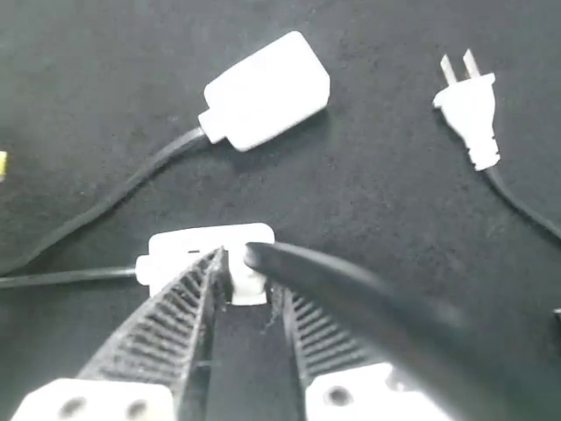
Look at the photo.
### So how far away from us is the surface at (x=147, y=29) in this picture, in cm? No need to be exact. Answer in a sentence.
The depth is 19 centimetres.

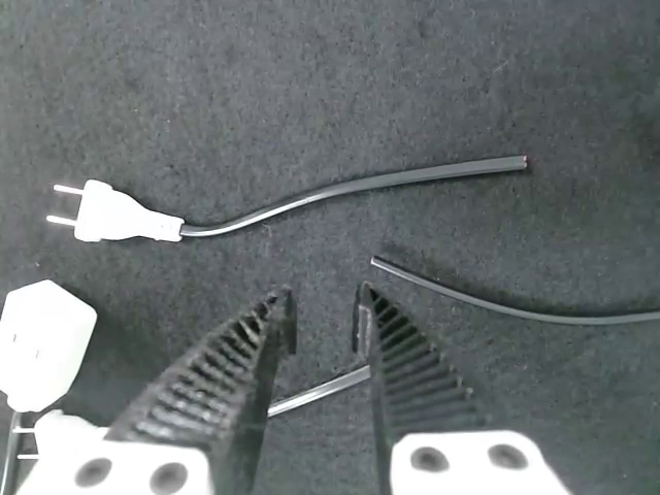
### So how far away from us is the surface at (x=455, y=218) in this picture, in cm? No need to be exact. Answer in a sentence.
The depth is 16 centimetres.

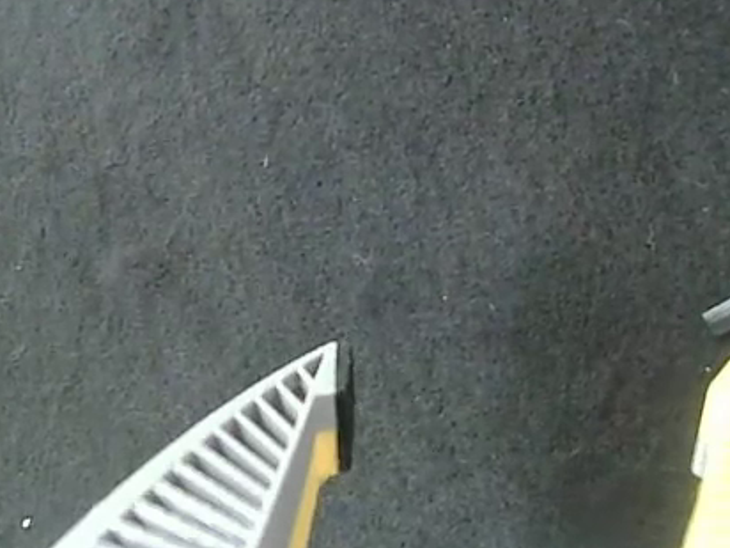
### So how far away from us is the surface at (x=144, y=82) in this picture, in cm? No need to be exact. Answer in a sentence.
The depth is 21 centimetres.

